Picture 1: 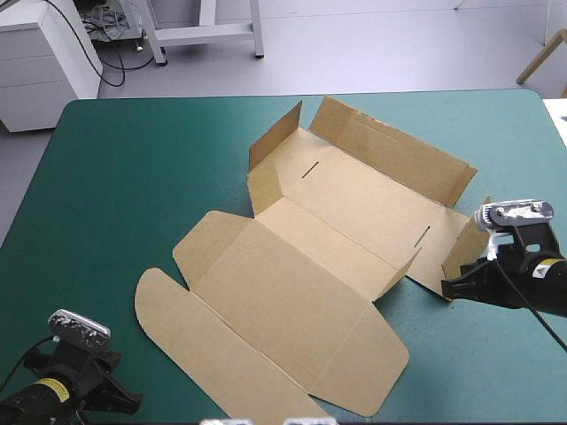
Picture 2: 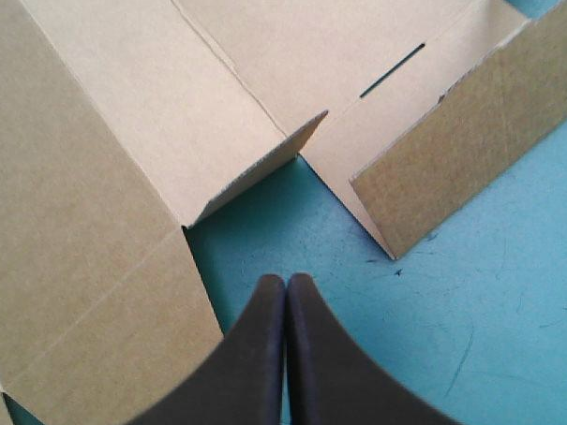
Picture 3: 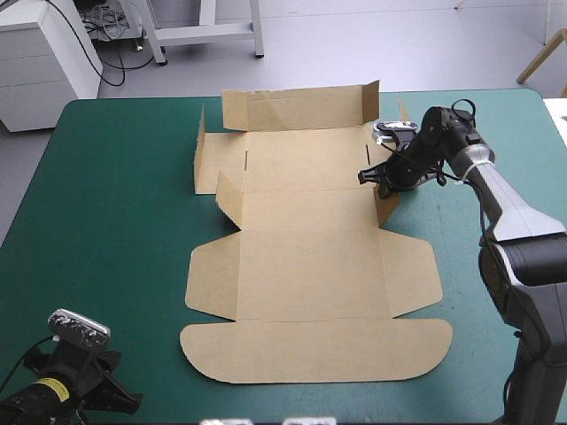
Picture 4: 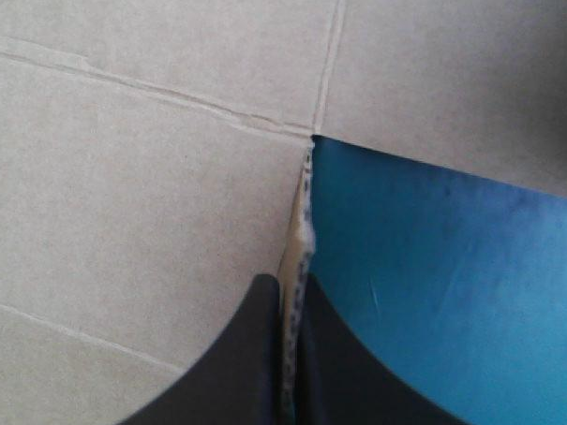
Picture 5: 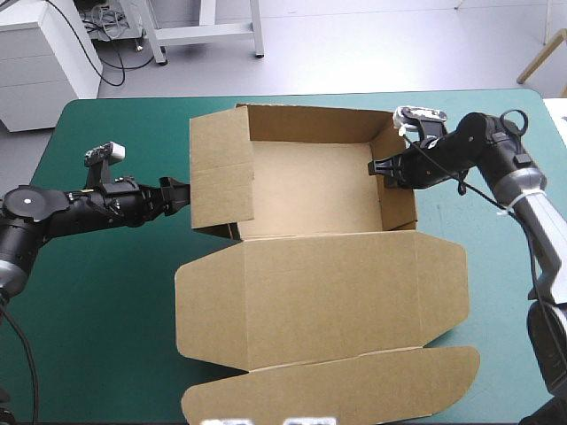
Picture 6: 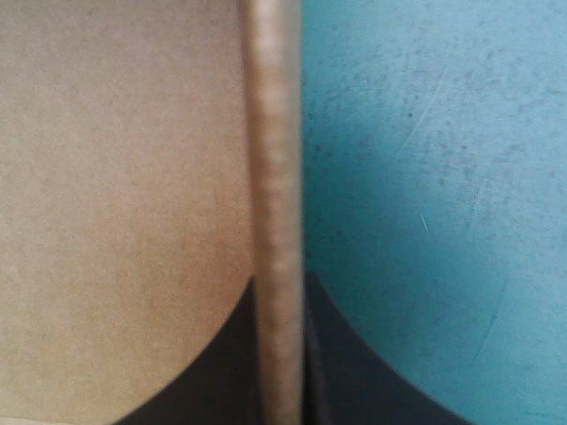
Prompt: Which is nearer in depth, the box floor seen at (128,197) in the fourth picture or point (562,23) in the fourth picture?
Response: point (562,23) in the fourth picture

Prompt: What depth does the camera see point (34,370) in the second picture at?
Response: 13.2 inches

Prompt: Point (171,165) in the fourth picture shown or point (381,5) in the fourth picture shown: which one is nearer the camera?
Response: point (381,5) in the fourth picture shown

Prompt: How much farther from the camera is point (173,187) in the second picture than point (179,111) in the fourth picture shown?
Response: 6.8 inches

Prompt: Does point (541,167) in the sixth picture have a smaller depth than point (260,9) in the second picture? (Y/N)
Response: Y

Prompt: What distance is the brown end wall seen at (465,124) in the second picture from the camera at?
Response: 9.9 inches

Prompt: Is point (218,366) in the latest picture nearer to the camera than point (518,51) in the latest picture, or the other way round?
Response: point (218,366) in the latest picture

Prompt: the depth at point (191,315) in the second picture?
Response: 12.6 inches

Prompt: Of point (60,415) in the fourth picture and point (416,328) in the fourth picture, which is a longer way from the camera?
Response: point (60,415) in the fourth picture

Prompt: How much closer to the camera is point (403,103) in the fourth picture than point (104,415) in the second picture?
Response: 6.9 inches

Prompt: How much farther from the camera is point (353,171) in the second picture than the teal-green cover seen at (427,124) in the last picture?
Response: 3.5 inches

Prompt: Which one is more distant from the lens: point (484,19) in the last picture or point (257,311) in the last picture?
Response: point (484,19) in the last picture

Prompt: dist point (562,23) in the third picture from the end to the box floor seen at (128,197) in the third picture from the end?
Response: 6.2 inches

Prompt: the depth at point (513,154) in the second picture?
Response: 12.1 inches

